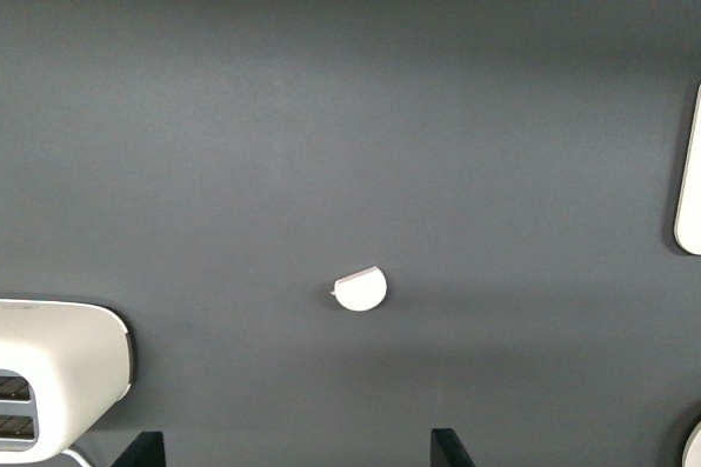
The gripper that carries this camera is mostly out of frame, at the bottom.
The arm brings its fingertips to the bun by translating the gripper 0.048 meters to the right, 0.026 meters up and 0.392 meters forward.
